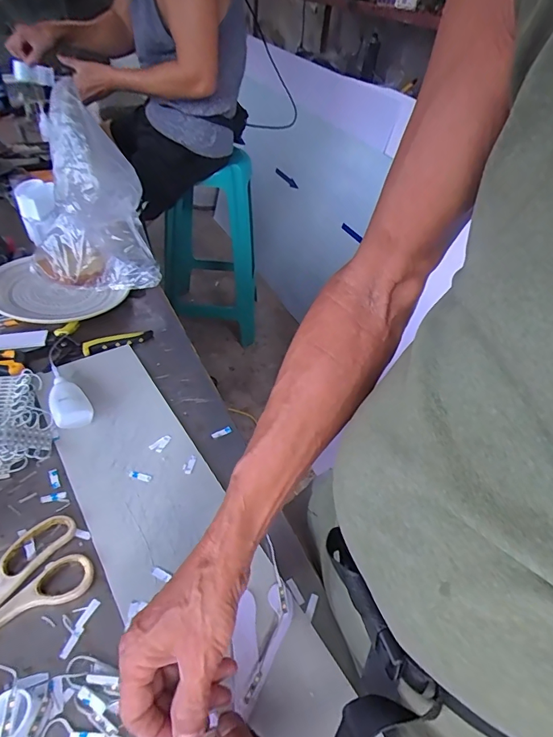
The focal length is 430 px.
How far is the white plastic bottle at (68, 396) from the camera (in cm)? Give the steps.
Edges: (52, 364), (68, 429)
Real size across the view ≈ 8.5 cm
Size in the image = √((68 - 52)² + (429 - 364)²) = 67 px
Distance from the camera = focal length × real size / size in the image = 430 × 8.5 / 67 = 54.6 cm
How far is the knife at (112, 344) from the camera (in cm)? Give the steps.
Edges: (80, 350), (153, 332)
Real size across the view ≈ 11.2 cm
Size in the image = √((153 - 80)² + (350 - 332)²) = 75 px
Distance from the camera = focal length × real size / size in the image = 430 × 11.2 / 75 = 64.2 cm
